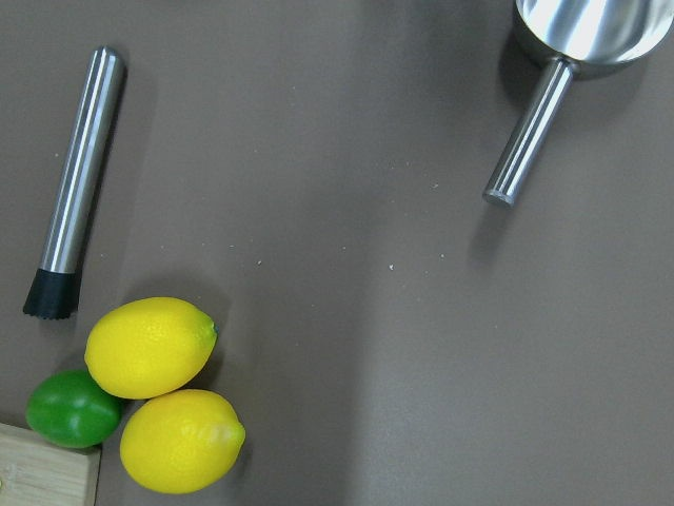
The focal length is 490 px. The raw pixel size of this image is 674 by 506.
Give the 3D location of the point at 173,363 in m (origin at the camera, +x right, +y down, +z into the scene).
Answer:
(-0.108, 0.073, 0.318)

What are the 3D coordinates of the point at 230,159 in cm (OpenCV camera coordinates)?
(-8.1, -6.9, 36.5)

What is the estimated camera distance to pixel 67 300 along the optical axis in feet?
1.21

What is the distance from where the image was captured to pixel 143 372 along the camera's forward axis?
0.32m

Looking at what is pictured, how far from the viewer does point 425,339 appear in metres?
0.34

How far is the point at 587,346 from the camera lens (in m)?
0.33

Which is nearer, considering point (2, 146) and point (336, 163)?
point (336, 163)

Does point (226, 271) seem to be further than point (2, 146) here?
No

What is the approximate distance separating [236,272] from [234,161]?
8.3 centimetres

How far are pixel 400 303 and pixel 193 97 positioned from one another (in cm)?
21.9

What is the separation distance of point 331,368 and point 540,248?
170 millimetres

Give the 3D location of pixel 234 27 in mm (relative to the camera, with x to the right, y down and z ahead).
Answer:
(-78, -168, 365)

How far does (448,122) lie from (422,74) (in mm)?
39

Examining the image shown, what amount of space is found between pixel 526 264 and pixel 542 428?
11.3 centimetres

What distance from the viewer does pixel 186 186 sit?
369 mm

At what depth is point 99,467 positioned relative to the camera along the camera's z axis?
378 millimetres

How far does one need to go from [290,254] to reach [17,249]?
0.22m

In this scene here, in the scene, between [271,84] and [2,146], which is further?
[2,146]

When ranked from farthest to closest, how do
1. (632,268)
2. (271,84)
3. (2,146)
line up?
(2,146)
(271,84)
(632,268)

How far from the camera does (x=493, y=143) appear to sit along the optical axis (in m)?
0.34

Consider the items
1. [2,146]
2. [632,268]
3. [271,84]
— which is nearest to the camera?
[632,268]

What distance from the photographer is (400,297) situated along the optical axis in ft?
1.14

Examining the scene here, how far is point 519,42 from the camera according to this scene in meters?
0.31
